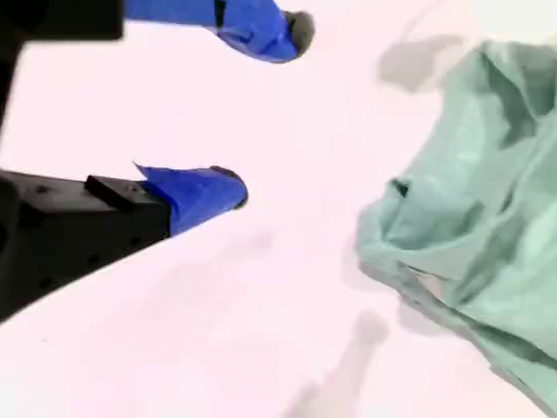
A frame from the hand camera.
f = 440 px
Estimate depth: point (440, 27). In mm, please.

207 mm

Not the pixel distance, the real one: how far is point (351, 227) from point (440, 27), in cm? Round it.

11 cm

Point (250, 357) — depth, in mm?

232 mm

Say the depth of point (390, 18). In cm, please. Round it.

22 cm

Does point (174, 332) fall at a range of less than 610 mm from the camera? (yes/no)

yes

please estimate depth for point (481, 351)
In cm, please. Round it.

17 cm

